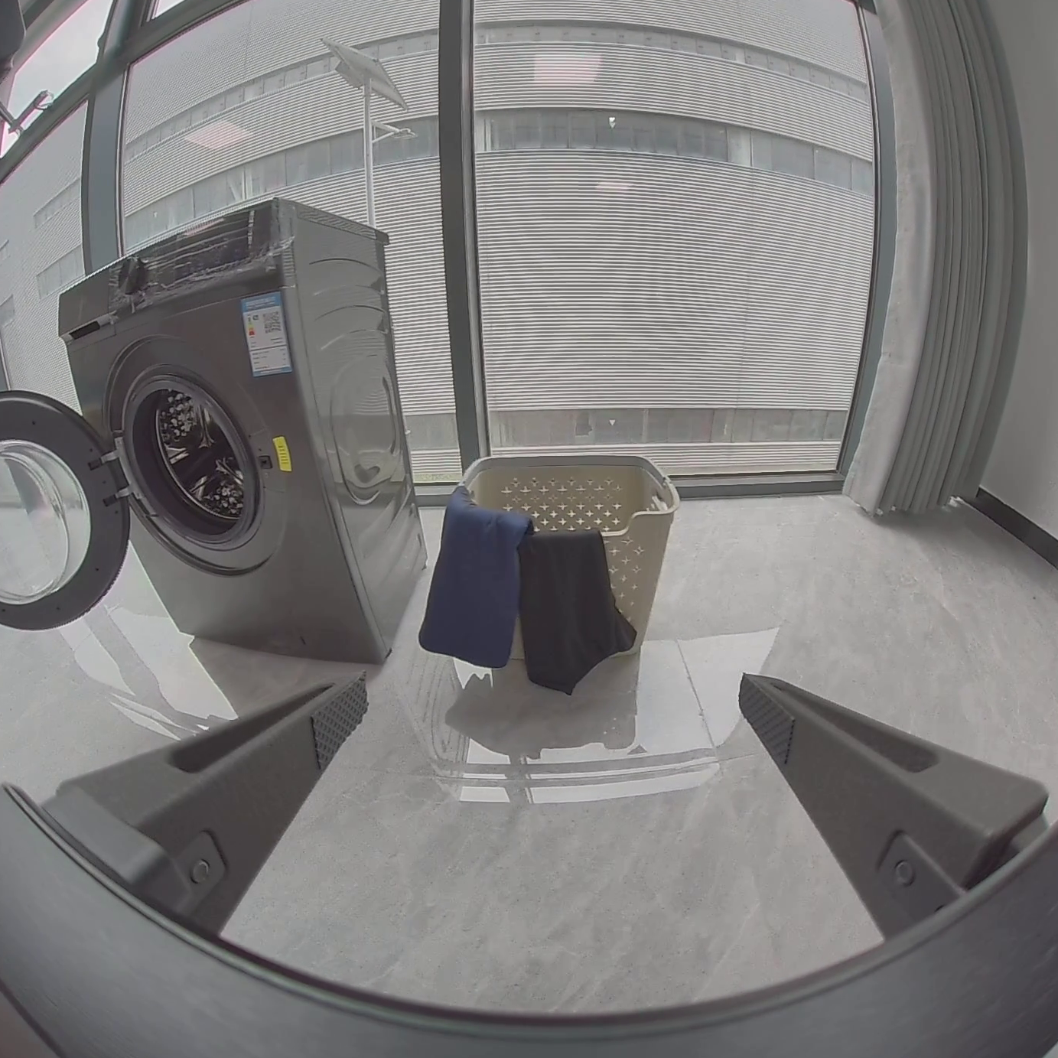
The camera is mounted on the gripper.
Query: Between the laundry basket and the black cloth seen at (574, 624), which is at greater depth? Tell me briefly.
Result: The laundry basket is deeper.
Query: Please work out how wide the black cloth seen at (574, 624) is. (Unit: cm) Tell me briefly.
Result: 15.9 centimetres
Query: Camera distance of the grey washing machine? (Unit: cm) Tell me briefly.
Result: Depth: 52.7 centimetres.
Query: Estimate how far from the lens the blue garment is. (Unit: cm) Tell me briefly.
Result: Maybe 62.5 centimetres.
